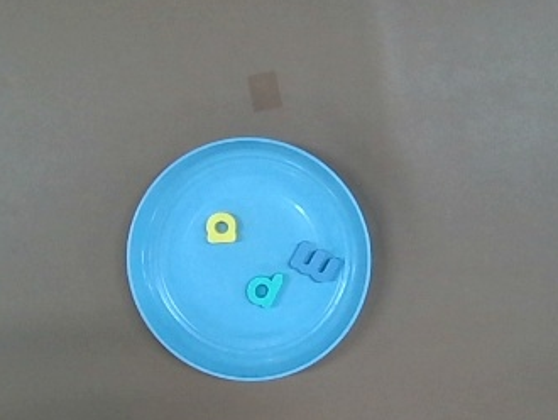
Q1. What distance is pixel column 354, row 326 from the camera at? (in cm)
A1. about 54.9 cm

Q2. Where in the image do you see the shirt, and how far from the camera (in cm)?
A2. I can't see the shirt here.

